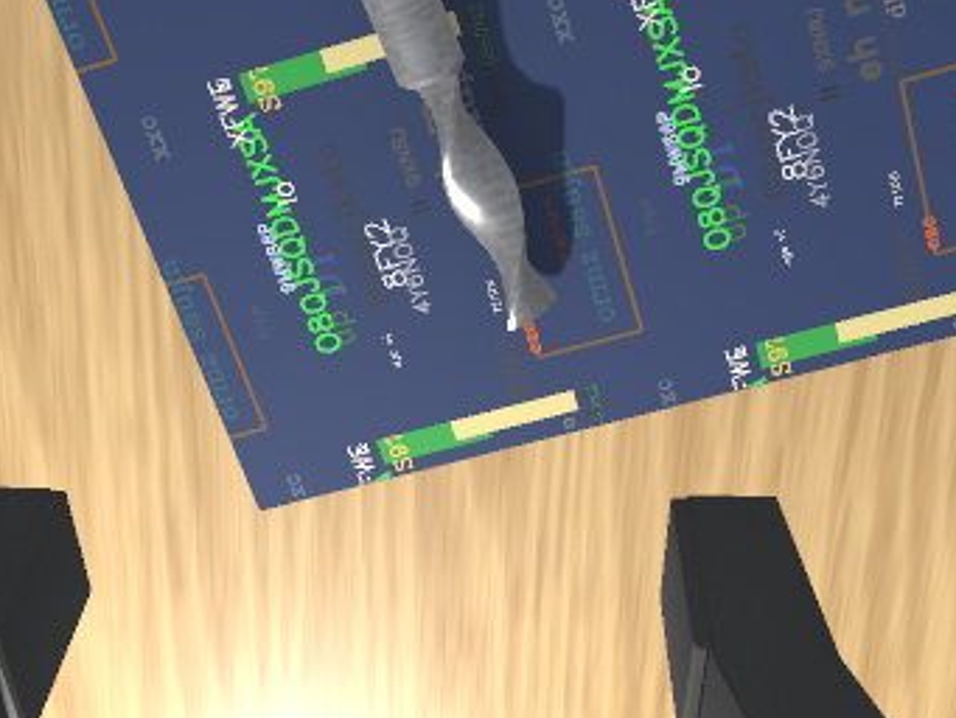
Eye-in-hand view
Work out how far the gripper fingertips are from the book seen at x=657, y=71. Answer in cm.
It measures 10.6 centimetres.
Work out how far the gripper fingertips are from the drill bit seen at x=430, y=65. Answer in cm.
It measures 8.9 centimetres.
